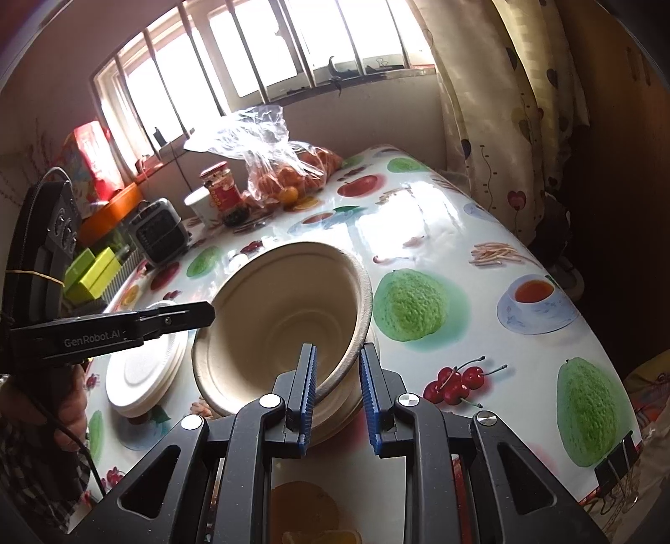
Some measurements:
Measured from the camera, the beige paper bowl at pixel (285,318) is 0.204 m away.
From the lens, the spot at pixel (382,101) is about 0.579 m away.
The spot at pixel (273,399) has a depth from the camera of 0.078 m.
The additional distance from the camera to the spot at pixel (538,246), beyond the spot at pixel (500,321), is 0.318 m.
In this image, the depth of the spot at pixel (462,250) is roughly 0.260 m.
The nearer to the camera, of the spot at pixel (208,272) and the spot at pixel (449,397), is the spot at pixel (449,397).
